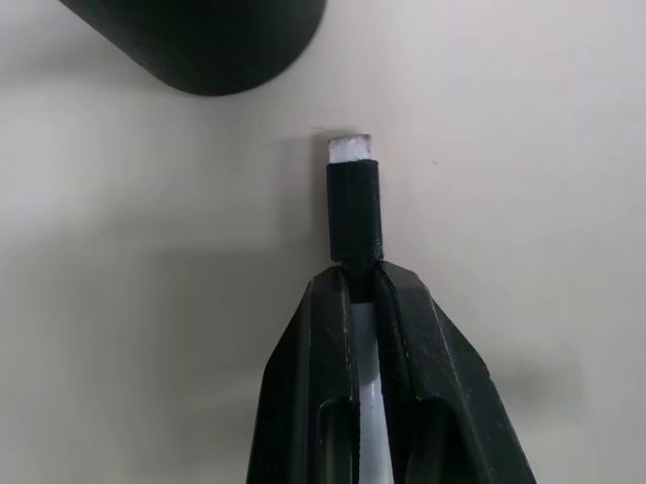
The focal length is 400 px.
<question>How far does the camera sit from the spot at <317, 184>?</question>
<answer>About 4.1 in.</answer>
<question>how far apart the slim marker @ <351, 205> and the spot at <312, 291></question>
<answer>Straight line: 1.0 in.</answer>
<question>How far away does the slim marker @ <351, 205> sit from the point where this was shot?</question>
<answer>About 3.7 in from the camera.</answer>
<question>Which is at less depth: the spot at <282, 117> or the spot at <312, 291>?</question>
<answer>The spot at <312, 291> is closer to the camera.</answer>
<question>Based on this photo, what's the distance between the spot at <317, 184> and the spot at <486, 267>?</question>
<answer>Looks like 1.8 in.</answer>
